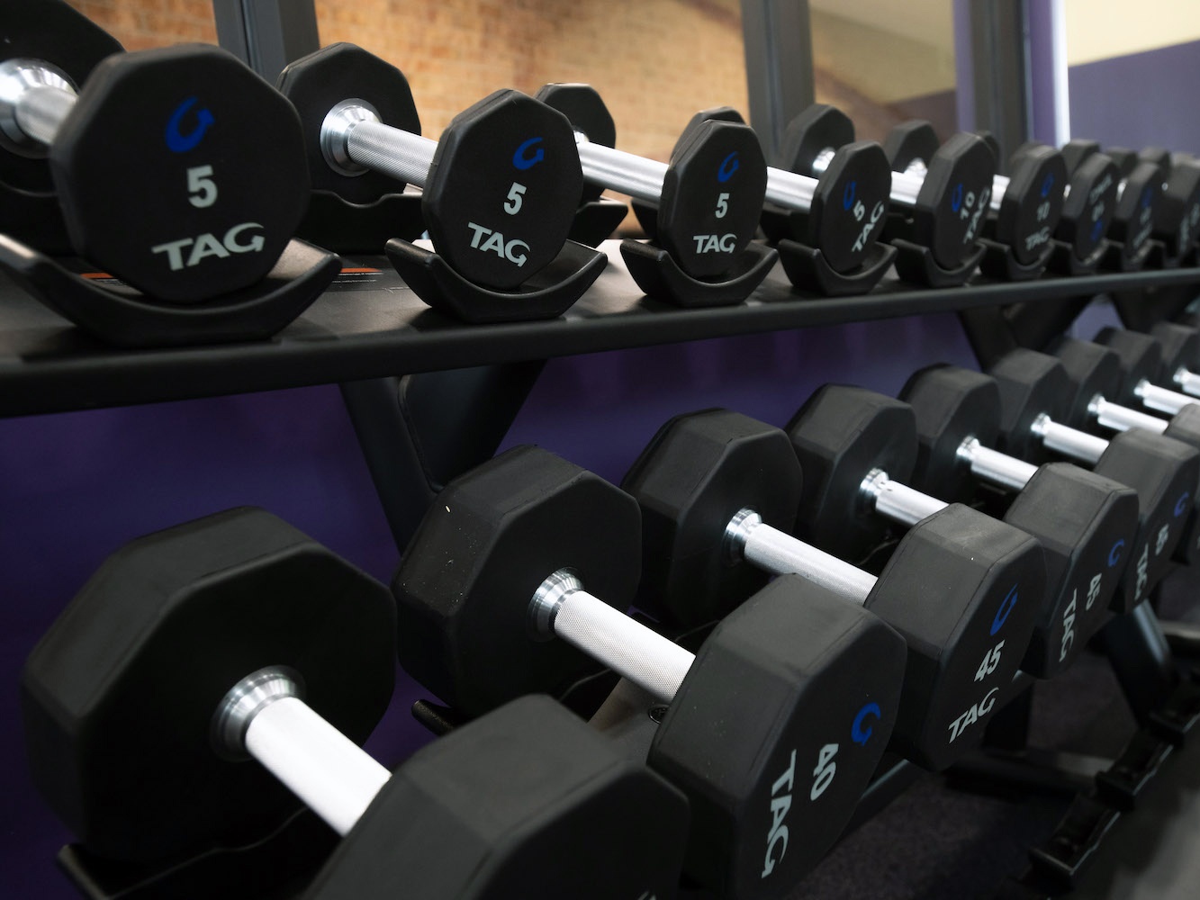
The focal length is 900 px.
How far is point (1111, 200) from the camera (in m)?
1.43
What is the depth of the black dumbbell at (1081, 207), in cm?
130.3
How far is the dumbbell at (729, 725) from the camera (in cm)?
55.0
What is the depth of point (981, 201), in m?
1.18
